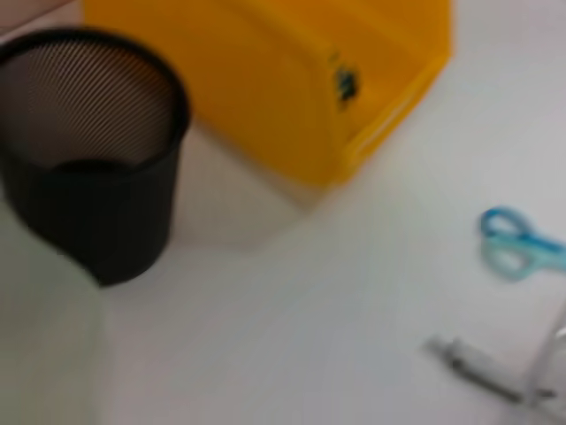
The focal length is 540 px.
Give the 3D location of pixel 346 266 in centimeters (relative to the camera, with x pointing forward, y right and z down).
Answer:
(32.4, 4.2, 3.1)

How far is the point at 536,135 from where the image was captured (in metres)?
0.419

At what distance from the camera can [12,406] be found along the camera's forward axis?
0.247 meters

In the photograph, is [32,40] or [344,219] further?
[344,219]

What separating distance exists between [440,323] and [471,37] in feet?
0.902

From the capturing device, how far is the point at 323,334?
29.8 centimetres

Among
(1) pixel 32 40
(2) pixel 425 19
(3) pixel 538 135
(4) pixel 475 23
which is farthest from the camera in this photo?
(4) pixel 475 23

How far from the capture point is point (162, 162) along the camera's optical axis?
0.219 m

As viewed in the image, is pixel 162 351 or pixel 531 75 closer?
pixel 162 351

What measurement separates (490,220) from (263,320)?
0.174 metres

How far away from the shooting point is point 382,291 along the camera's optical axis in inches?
12.58

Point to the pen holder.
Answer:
(88, 150)

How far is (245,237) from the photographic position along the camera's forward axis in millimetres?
319

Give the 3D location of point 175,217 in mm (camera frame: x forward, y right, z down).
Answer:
(317, -60, 2)

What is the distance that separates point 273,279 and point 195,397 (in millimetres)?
77

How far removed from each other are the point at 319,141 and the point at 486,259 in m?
0.137

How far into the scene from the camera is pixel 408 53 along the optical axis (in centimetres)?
37.3

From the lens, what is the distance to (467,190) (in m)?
0.376
